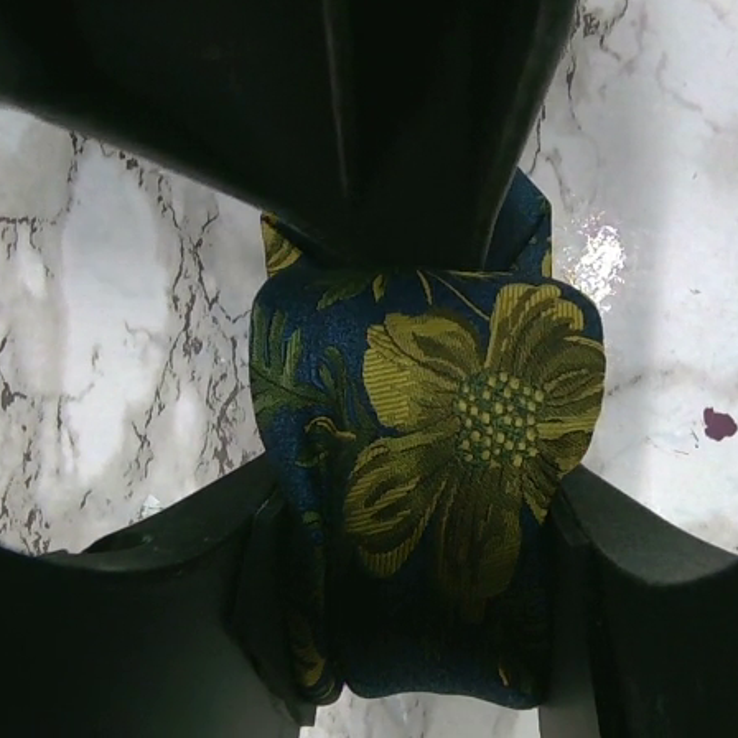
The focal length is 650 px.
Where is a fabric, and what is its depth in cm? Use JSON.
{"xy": [429, 401], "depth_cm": 9.3}
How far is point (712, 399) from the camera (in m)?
0.163
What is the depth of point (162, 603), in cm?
6.1
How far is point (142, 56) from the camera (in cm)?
7.6
